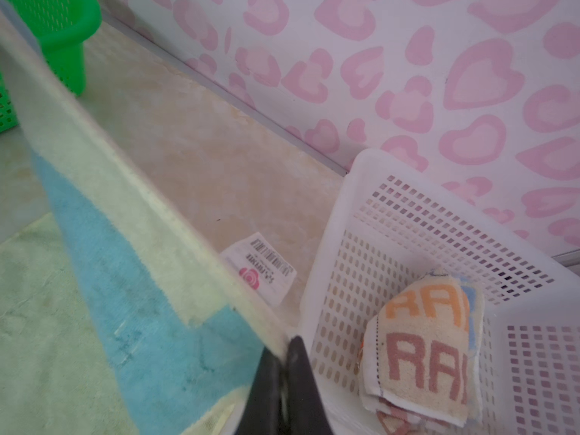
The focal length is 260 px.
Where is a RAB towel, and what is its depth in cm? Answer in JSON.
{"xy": [414, 367], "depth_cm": 23.7}
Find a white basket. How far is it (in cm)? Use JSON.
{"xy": [402, 227], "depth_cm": 34.5}
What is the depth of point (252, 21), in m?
0.338
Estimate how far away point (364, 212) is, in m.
0.346
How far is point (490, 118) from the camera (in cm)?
30.4
